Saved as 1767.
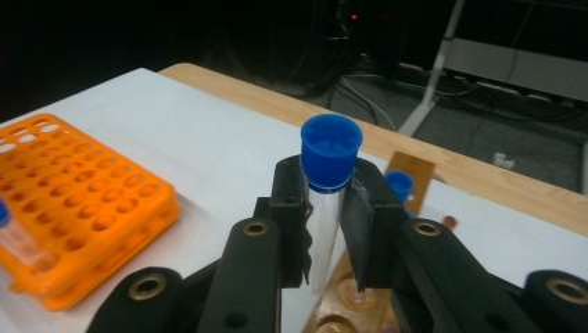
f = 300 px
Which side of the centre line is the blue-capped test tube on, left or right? left
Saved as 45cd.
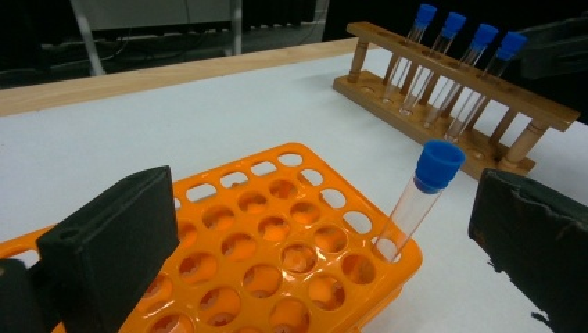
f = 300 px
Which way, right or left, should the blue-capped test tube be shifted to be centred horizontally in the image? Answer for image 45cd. left
